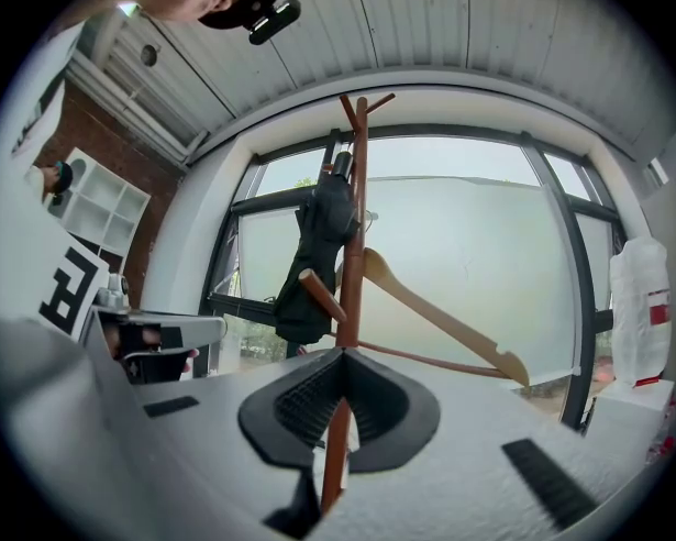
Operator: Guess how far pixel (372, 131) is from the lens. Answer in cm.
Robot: 113 centimeters
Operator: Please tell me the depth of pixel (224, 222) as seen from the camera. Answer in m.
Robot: 1.26 meters
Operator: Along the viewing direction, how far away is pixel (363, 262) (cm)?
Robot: 25 centimeters
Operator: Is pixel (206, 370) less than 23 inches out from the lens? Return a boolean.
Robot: false
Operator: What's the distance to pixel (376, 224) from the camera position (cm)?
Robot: 94 centimeters
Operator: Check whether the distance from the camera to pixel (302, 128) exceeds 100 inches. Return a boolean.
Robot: false
